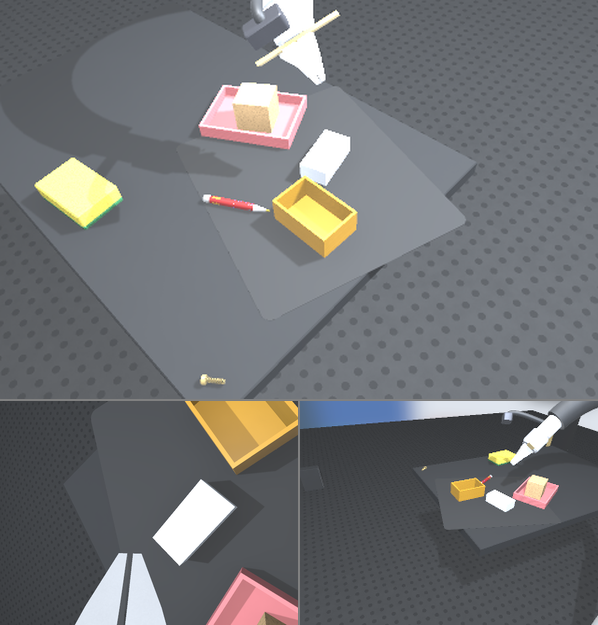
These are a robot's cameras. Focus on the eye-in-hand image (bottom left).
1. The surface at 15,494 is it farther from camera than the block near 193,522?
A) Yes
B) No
A
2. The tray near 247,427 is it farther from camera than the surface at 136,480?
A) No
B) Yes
A
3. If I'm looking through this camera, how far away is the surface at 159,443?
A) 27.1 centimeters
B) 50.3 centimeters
A
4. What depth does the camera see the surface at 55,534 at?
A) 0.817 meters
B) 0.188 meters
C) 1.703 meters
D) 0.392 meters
C
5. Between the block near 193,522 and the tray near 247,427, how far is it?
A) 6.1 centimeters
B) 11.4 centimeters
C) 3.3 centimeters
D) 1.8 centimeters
B
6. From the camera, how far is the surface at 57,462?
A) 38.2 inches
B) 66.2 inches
B
